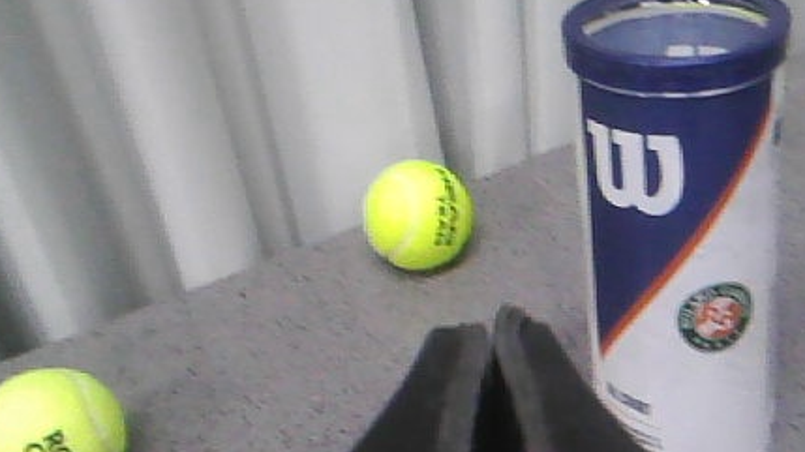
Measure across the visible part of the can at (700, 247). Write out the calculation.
Actual span ≈ 6.7 cm
Edge pixels: (586, 243), (776, 250)
Span in pixels = √((776 - 586)² + (250 - 243)²) = 190 px
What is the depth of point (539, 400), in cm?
9.6
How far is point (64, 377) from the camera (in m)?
0.430
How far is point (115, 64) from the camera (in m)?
0.519
